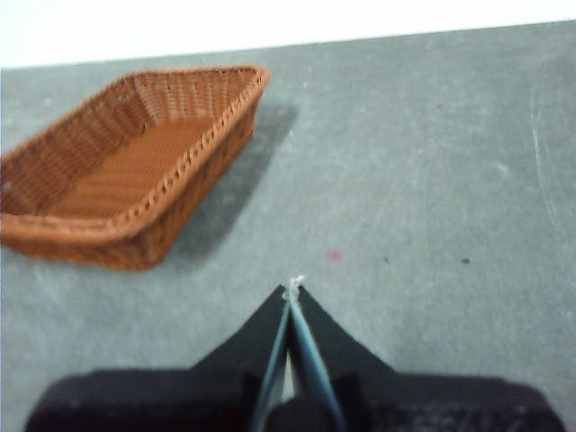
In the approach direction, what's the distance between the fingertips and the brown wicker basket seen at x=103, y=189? ~27.3 cm
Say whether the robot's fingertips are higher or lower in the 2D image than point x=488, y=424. higher
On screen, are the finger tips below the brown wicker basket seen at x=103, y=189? yes
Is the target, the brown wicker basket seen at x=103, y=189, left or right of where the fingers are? left
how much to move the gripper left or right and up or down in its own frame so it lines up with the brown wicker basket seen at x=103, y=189 19.1 cm left, then 5.1 cm down
